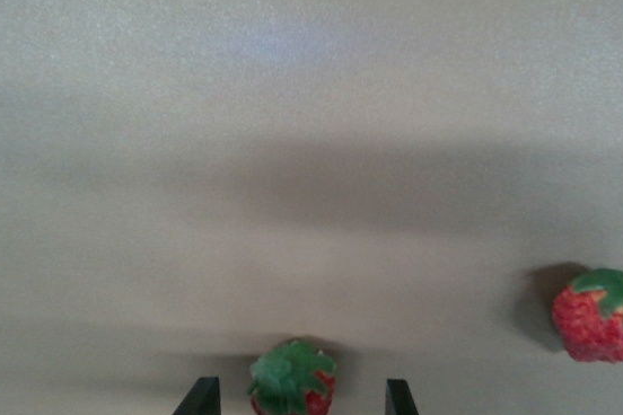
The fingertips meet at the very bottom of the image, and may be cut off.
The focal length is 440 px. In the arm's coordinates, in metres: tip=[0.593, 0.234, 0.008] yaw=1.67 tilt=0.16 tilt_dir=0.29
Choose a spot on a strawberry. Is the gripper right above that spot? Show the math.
Strawberry: at (292, 386)
Spot straight below the gripper: (305, 399)
Gap right in the image: about -0.003 m
Gap up in the image: about 0.016 m
Image right, in the arm's axes = (cos(yaw), sin(yaw)) = (cos(1.67), sin(1.67)) = (-0.099, 0.995)
Image up, in the arm's axes = (-sin(yaw), cos(yaw)) = (-0.995, -0.099)
Move = gap right * image right + gap up * image up = -0.003 * (-0.099, 0.995) + 0.016 * (-0.995, -0.099) = (-0.016, -0.005) m
Target = tip + move = (0.593, 0.234) + (-0.016, -0.005) = (0.577, 0.229) m
Distance to move = sqrt((-0.016)^2 + (-0.005)^2) = 0.017 m
Lined up (within 0.02 m)? 0.017 < 0.02, so yes
